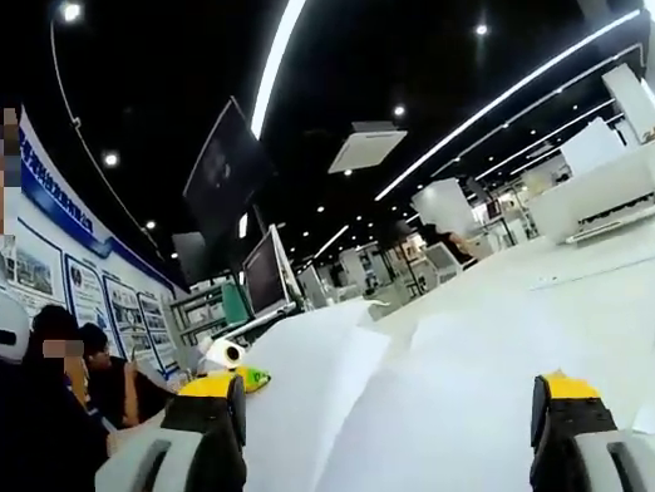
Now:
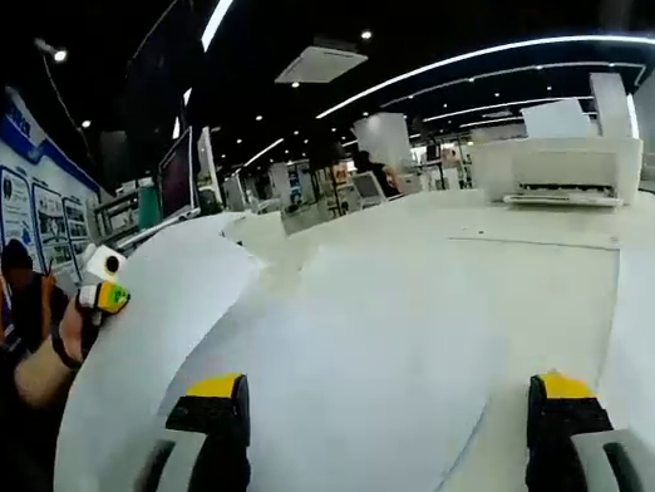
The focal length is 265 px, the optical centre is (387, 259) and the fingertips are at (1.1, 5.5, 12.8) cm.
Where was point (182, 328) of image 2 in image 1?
[328, 403]
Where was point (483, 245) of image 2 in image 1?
[558, 289]
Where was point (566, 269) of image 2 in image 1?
[626, 286]
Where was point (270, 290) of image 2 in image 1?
[392, 363]
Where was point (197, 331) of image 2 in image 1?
[344, 405]
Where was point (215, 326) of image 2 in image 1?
[358, 400]
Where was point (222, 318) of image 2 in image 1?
[363, 392]
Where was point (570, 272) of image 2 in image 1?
[629, 288]
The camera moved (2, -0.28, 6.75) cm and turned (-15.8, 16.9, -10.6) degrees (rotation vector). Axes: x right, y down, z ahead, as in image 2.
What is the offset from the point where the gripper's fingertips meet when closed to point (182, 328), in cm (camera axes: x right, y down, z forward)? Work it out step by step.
In image 1: (328, 403)
Lens distortion: too large to triangulate
Depth by eye ≈ 14.2 cm
Right of the camera ≈ -14.6 cm
Down from the camera ≈ 4.9 cm
Offset = (right, down, depth) - fingertips = (-14.6, 4.9, 14.2) - (1.1, 5.5, 12.8) = (-15.7, -0.6, 1.4) cm
Between the fingers? no
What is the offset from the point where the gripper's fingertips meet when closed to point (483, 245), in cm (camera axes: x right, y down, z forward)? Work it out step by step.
In image 1: (558, 289)
Lens distortion: too large to triangulate
Depth by eye ≈ 32.7 cm
Right of the camera ≈ 12.4 cm
Down from the camera ≈ -1.8 cm
Offset = (right, down, depth) - fingertips = (12.4, -1.8, 32.7) - (1.1, 5.5, 12.8) = (11.3, -7.3, 19.9) cm
Between the fingers? no
